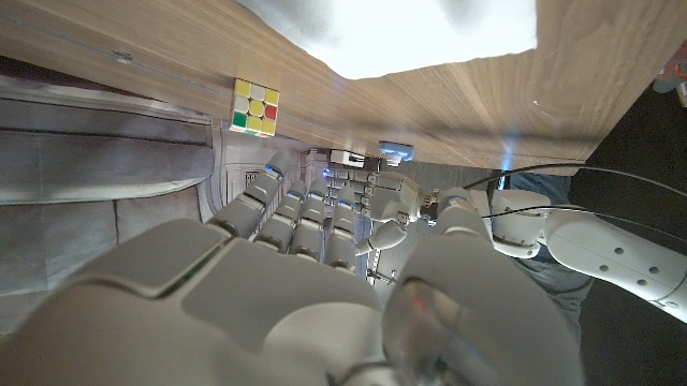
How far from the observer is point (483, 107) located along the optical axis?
0.266m

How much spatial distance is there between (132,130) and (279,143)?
374mm

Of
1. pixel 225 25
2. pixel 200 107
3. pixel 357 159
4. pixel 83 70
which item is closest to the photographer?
pixel 225 25

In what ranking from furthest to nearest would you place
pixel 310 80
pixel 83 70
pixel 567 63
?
1. pixel 83 70
2. pixel 310 80
3. pixel 567 63

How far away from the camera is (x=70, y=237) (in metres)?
0.471

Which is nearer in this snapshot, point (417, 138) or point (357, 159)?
point (417, 138)

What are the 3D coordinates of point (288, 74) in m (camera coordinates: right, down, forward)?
(-0.064, -0.131, 0.266)

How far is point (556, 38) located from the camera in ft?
0.458

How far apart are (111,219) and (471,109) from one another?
0.702 meters

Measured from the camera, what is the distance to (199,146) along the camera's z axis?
0.630 metres

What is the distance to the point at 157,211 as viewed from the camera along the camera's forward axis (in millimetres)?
572

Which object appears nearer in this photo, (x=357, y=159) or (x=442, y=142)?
(x=442, y=142)

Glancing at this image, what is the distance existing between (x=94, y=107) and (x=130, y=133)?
67 millimetres

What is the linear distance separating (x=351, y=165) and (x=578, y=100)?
2.717ft

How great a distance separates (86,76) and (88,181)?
0.186 metres

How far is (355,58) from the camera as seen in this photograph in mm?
202

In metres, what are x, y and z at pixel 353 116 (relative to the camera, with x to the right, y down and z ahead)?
(0.014, -0.130, 0.395)

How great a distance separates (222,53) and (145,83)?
0.294 meters

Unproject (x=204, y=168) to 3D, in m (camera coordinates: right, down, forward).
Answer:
(-0.380, -0.080, 0.643)

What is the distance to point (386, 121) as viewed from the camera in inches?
15.49

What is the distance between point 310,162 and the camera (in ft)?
2.950

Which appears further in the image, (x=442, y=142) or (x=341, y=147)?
(x=341, y=147)

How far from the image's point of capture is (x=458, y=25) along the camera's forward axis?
14.2cm
